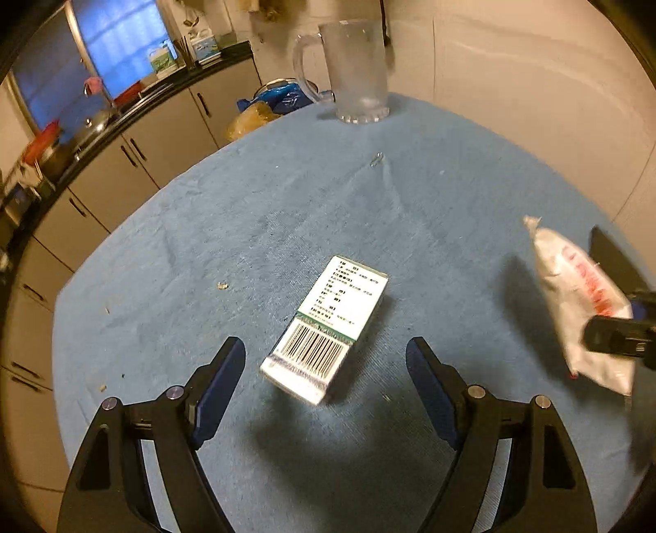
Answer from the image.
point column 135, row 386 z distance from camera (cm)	15.0
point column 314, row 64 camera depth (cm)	62.2
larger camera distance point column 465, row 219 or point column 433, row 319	point column 465, row 219
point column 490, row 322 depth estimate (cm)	13.8
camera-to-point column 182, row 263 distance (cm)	20.9
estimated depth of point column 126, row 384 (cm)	15.1
